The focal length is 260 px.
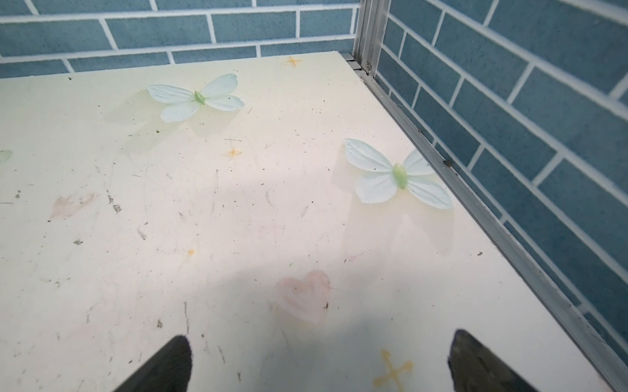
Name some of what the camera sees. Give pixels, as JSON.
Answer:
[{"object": "metal rail", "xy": [502, 234]}]

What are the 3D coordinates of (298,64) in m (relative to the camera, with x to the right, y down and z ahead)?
(-0.021, -0.178, 0.380)

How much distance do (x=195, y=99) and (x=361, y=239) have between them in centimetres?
24.6

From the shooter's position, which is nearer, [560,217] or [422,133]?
[560,217]

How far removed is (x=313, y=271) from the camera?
7.36 inches

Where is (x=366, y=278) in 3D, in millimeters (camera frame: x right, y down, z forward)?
(38, 55, 186)

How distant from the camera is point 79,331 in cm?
15.5

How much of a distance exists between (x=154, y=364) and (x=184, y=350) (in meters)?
0.01

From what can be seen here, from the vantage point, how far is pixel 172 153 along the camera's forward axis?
252 millimetres

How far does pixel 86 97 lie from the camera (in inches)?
11.80

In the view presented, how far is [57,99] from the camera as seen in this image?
29.4 cm

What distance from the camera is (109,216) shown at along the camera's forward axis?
0.672 feet

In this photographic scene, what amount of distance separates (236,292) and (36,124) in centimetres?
27.8

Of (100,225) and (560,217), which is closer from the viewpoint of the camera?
(100,225)

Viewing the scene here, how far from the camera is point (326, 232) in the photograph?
0.21 meters

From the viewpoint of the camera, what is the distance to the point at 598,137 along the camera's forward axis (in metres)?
0.19

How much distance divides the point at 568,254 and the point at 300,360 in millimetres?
244

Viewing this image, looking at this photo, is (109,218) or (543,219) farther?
(543,219)
